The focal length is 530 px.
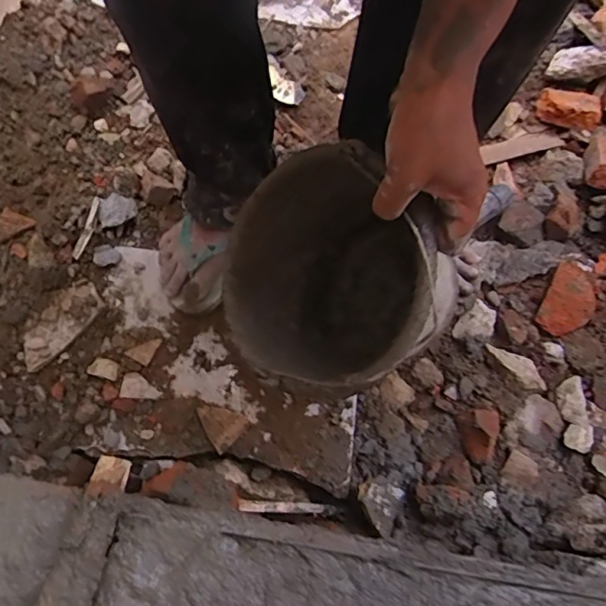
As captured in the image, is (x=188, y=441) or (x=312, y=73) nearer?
(x=188, y=441)

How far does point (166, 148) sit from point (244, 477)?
0.567 metres

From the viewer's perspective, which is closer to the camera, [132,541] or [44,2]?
[132,541]

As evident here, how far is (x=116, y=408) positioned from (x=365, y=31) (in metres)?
0.560

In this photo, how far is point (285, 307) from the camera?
23.50 inches

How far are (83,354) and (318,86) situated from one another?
637 mm

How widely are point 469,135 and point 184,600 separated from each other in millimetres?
438

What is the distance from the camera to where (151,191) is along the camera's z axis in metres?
0.845

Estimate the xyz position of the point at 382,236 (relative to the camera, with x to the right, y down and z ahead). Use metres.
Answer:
(0.094, -0.079, 0.624)

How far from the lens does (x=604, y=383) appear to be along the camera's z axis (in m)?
0.719

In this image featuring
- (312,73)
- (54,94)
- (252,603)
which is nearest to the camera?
(252,603)

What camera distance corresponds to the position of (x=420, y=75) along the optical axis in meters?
0.370

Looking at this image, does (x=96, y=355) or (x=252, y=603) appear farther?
(x=96, y=355)

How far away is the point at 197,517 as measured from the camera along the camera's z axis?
1.561 feet

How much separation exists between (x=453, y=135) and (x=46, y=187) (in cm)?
68.0

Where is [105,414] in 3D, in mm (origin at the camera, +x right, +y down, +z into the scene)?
(-259, 146, 691)

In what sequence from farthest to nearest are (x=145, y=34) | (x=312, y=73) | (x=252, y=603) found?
(x=312, y=73), (x=145, y=34), (x=252, y=603)

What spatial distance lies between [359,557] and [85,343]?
47.7 centimetres

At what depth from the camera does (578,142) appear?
2.995ft

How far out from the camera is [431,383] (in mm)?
741

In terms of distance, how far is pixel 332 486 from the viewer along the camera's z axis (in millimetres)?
662

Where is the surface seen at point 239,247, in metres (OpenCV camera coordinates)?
(-0.069, -0.060, 0.571)

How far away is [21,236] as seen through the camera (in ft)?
2.582
